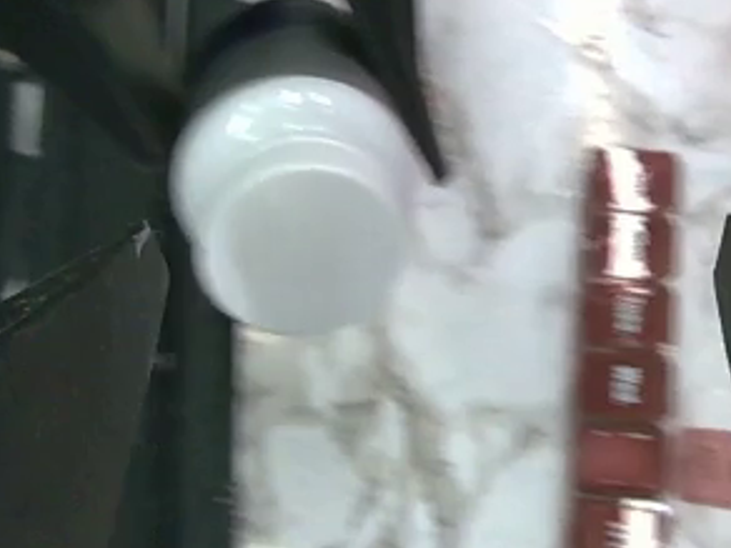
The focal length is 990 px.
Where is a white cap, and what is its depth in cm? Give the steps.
Location: (296, 173)
Opposite edges: (295, 76), (295, 334)
Apparent size = 334 − 76 = 258 px
True size ≈ 5.1 cm
Depth = focal length × true size / apparent size = 990 × 5.1 / 258 = 19.6 cm
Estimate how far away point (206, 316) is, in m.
0.434
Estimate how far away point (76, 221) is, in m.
0.445
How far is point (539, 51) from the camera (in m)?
0.463
